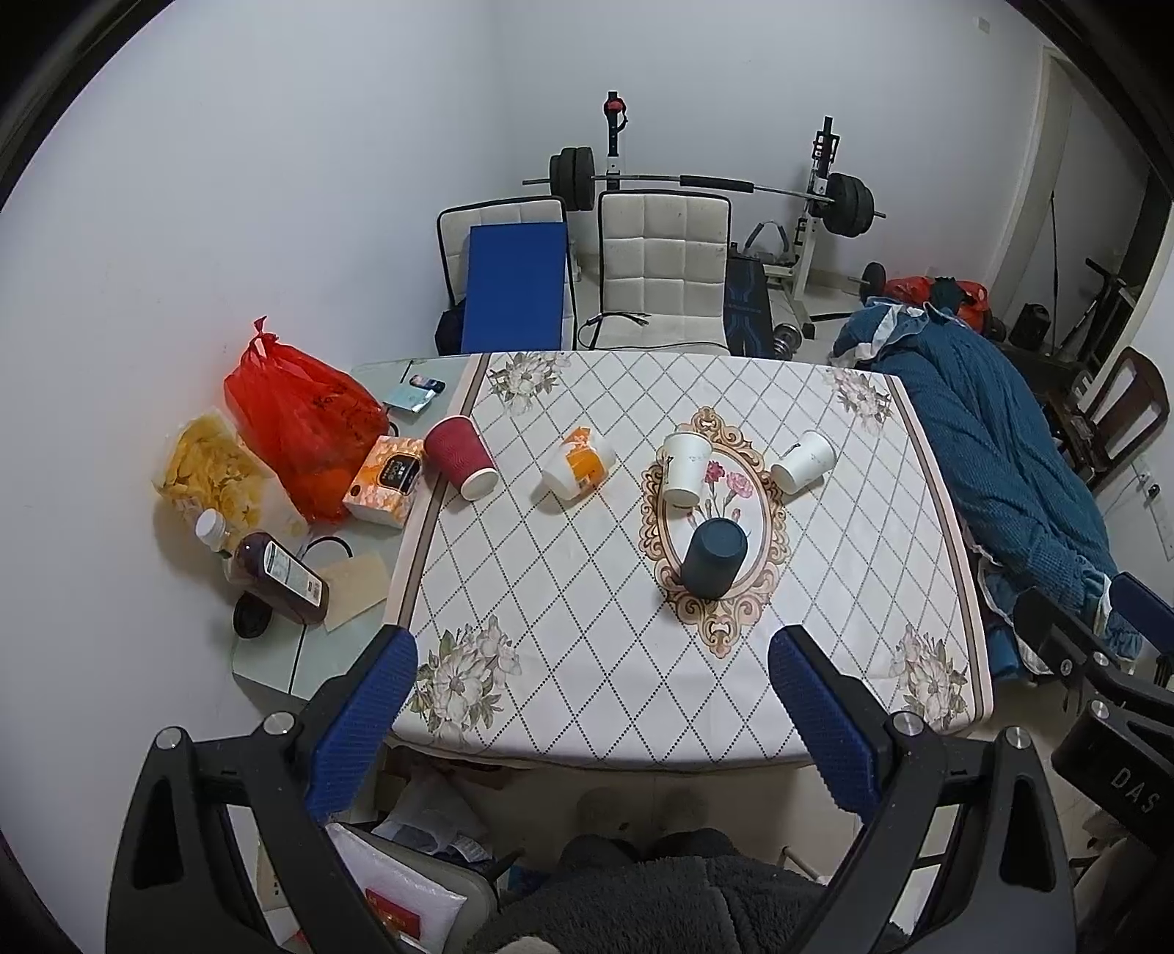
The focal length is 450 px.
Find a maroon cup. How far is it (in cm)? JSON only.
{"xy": [463, 458], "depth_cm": 61.9}
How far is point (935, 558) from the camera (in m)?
0.549
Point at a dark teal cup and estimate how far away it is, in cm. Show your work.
Position in the image: (714, 556)
Opposite edges: (688, 546), (738, 570)
Size in the image = sqrt((738 - 688)**2 + (570 - 546)**2) = 55 px
Real size ~ 6.4 cm
Distance from the camera = focal length * real size / size in the image = 450 * 6.4 / 55 = 52.4 cm
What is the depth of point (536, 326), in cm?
121.0
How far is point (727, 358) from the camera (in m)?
0.801
